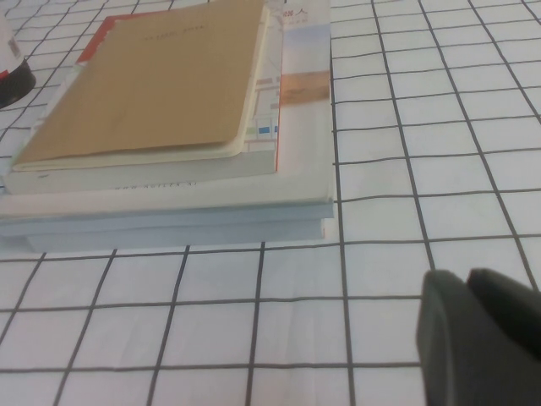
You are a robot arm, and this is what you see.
When you look at this picture and think about how far things are from the camera, which would you say is nearer, point (163, 389) or point (481, 346)?

Closer: point (481, 346)

Does the gap between the lens and point (81, 210) exceed 60 centimetres? Yes or no?

no

How far away does point (389, 266) sit from the point where this was shot?

It's about 30.2 centimetres away.

Depth estimate for point (292, 183), please.

31.3 centimetres from the camera.

Find the depth of point (511, 54).

Around 45.7 centimetres.

